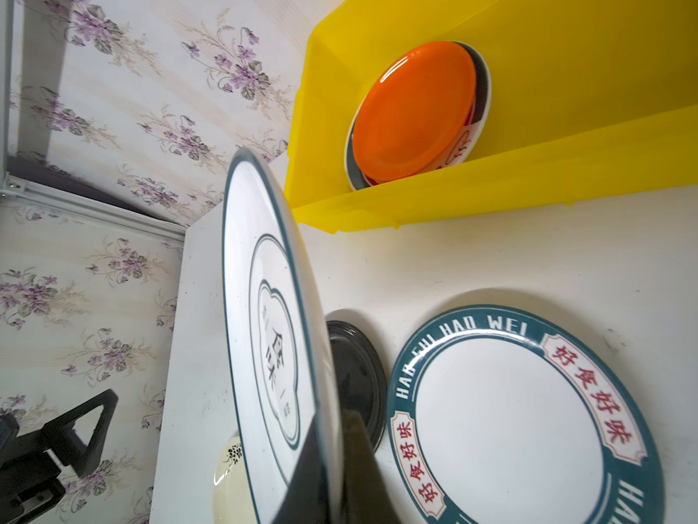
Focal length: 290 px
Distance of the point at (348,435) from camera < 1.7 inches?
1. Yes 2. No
2
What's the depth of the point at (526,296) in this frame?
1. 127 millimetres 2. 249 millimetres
2
